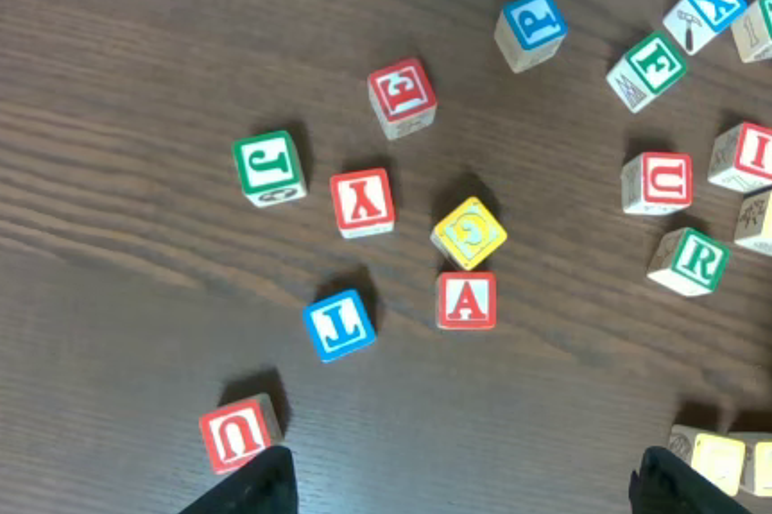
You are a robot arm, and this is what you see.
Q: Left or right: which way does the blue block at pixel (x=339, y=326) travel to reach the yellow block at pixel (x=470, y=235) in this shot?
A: Right
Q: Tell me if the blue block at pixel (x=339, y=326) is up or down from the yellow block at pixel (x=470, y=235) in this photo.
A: Down
